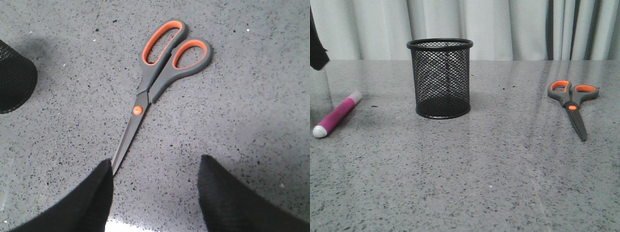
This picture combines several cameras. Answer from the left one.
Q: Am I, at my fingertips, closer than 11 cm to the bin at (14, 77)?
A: Nope
